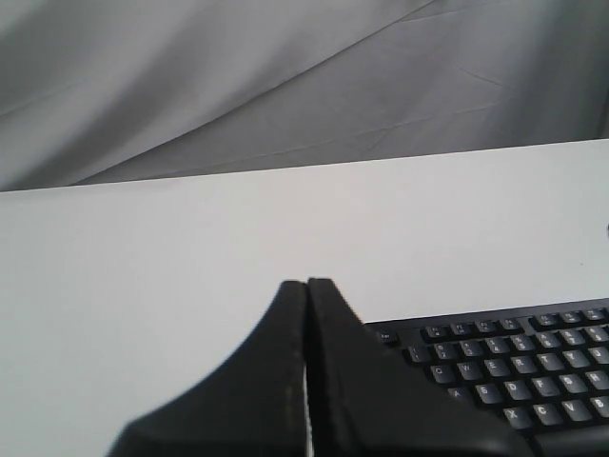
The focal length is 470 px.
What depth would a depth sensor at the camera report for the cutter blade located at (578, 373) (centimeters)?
No cutter blade in this image.
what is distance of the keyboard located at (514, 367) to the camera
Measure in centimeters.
32.0 cm.
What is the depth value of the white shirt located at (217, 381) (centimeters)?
Not in the image.
